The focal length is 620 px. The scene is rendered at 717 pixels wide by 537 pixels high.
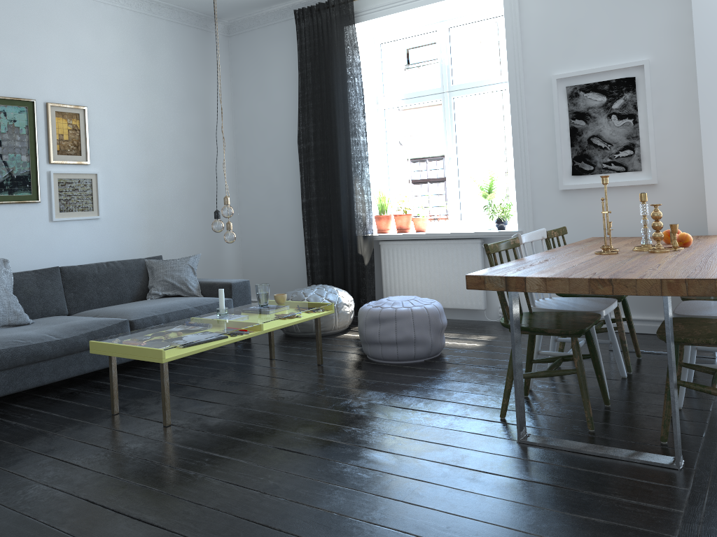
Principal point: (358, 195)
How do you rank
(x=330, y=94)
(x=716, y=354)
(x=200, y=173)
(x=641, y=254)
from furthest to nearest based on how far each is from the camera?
(x=200, y=173)
(x=330, y=94)
(x=716, y=354)
(x=641, y=254)

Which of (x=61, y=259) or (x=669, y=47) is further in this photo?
(x=61, y=259)

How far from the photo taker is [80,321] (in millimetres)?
4076

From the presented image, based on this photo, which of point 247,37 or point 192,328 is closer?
point 247,37

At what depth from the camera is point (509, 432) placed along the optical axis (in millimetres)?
2720

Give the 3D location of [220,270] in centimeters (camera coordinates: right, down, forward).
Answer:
(-144, 79, 644)

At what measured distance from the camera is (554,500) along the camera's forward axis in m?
2.09

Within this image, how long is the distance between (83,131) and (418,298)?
3173mm

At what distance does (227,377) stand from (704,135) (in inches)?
136

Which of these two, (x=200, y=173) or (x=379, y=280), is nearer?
(x=379, y=280)

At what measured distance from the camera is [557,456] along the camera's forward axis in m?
2.43

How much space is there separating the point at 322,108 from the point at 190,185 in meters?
1.56

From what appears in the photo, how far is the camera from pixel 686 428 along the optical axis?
8.65 ft

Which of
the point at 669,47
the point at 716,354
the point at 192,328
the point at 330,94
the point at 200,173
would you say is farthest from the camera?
the point at 192,328

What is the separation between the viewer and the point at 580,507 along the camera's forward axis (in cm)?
203

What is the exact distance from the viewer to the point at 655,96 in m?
4.39

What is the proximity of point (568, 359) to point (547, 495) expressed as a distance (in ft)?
3.30

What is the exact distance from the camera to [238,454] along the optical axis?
2.64 meters

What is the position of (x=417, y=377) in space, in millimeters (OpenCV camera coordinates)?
(351, 1086, 3656)

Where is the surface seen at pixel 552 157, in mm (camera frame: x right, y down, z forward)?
(1509, -292, 4807)

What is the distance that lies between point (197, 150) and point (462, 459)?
4588 millimetres

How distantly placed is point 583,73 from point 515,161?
832mm

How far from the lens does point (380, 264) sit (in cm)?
583
